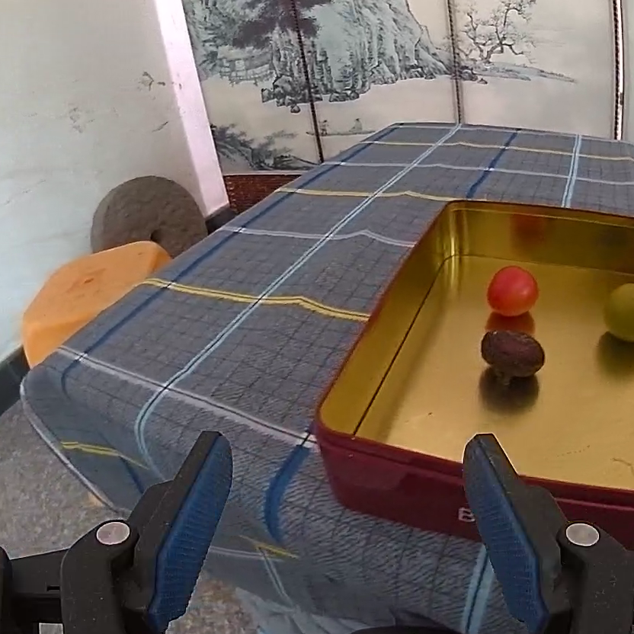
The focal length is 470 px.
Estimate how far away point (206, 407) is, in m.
0.26
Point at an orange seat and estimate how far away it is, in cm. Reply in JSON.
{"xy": [82, 288], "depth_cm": 80.6}
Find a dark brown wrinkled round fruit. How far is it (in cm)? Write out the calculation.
Pixel: (514, 353)
Opposite edges: (512, 331), (512, 379)
Apparent size = 379 - 331 = 48 px
Real size ~ 2.5 cm
Depth = focal length * real size / apparent size = 470 * 2.5 / 48 = 24.5 cm
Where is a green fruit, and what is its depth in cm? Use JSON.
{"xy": [632, 305], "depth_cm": 23.9}
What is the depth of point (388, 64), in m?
1.23
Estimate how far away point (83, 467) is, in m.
0.40
